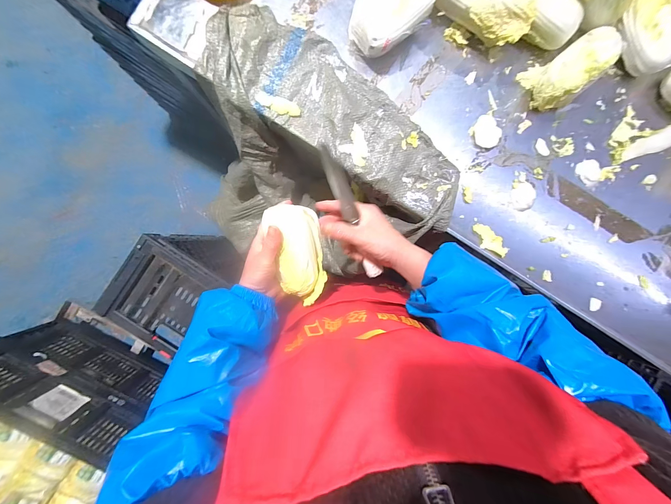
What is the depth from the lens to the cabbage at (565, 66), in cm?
46.6
